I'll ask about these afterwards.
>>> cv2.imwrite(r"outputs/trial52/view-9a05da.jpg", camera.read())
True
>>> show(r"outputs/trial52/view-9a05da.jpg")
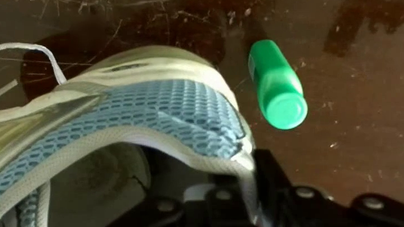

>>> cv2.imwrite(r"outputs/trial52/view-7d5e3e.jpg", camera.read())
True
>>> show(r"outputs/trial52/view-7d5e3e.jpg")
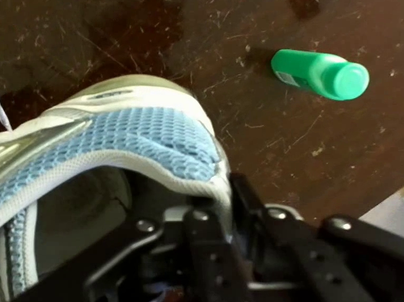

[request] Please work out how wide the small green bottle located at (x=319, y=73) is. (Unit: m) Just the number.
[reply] 0.028
